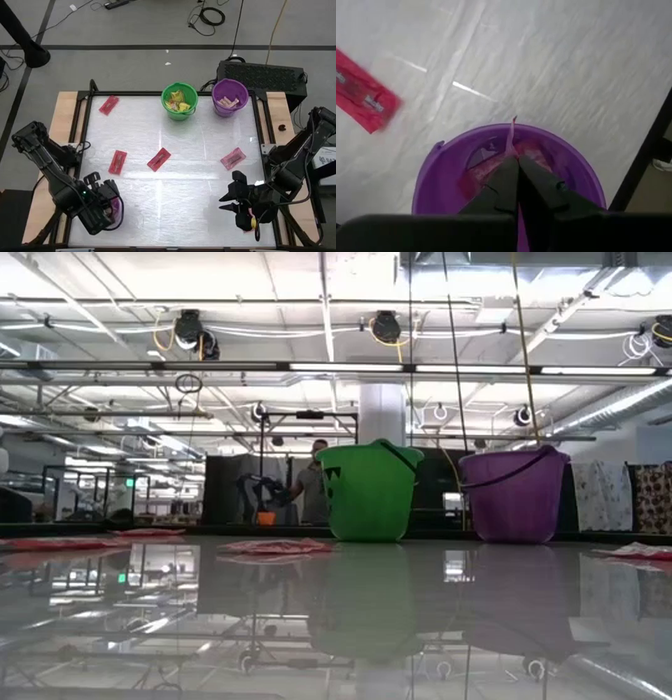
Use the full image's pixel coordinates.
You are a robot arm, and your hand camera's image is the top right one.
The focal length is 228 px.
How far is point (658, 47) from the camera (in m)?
0.272
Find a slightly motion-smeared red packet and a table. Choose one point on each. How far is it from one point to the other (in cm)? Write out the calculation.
Slightly motion-smeared red packet: at (351, 89), depth ≈ 28.2 cm
Table: at (471, 89), depth ≈ 28.1 cm
Gap across the image ≈ 15.0 cm
Depth gap = 28.2 − 28.1 = 0.1 cm
Total distance = √(gap across the image² + depth gap²) = √(15.0² + 0.1²) = 15.0 cm
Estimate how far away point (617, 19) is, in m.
0.271
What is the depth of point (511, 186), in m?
0.072
